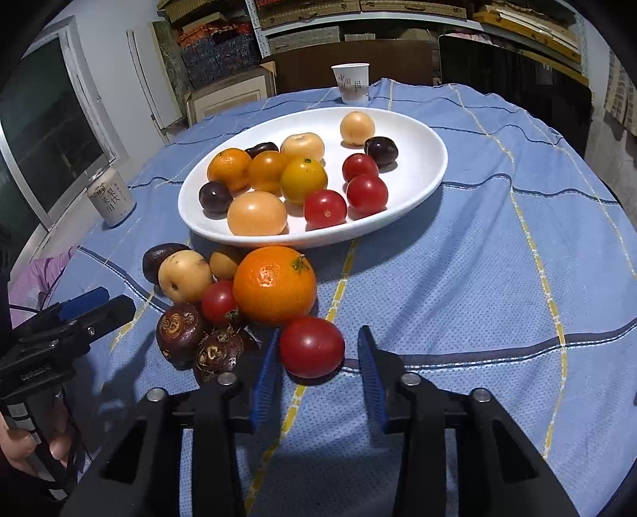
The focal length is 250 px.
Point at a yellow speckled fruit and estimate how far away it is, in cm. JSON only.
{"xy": [185, 276], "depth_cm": 13.9}
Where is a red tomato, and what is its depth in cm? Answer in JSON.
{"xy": [313, 346], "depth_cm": 10.6}
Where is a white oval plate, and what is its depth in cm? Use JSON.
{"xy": [422, 135], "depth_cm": 20.2}
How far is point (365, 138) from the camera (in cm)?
23.1
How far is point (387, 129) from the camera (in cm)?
23.8
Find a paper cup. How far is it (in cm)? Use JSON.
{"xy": [352, 84], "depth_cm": 35.5}
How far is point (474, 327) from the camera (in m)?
0.115
